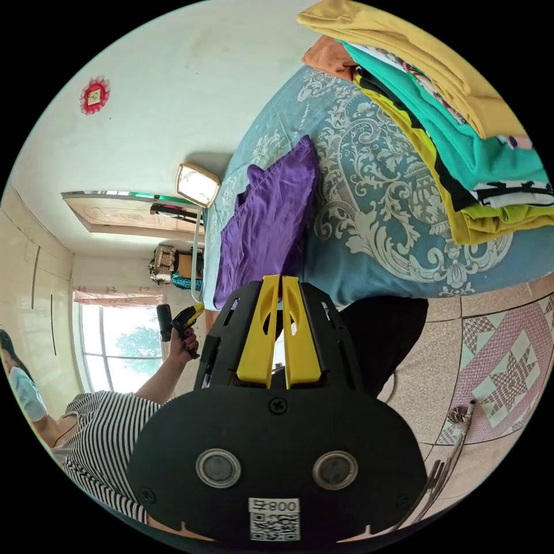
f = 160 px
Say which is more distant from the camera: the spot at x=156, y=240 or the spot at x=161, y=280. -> The spot at x=161, y=280.
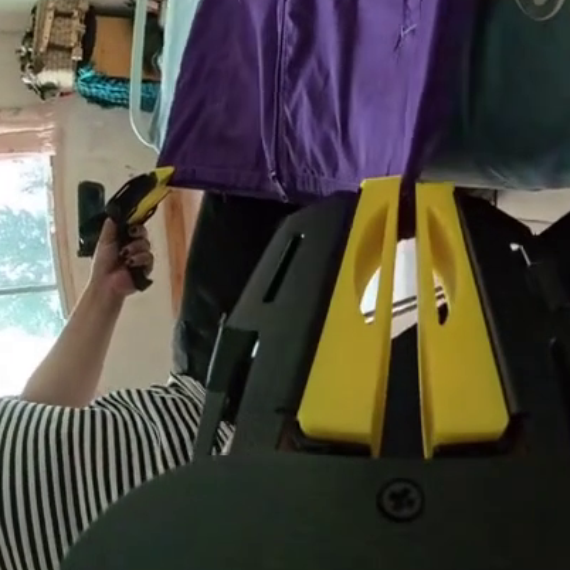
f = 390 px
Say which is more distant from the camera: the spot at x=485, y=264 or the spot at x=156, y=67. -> The spot at x=156, y=67.
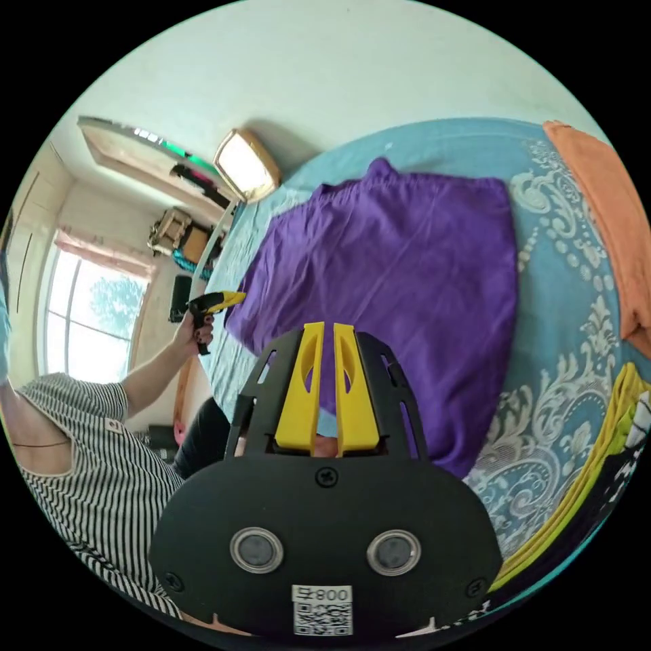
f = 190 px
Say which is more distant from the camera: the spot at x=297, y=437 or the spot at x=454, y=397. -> The spot at x=454, y=397.
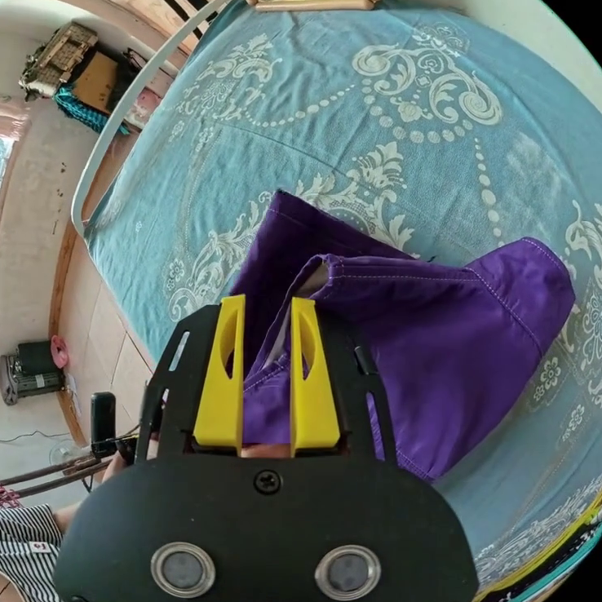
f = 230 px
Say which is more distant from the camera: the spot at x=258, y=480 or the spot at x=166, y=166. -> The spot at x=166, y=166.
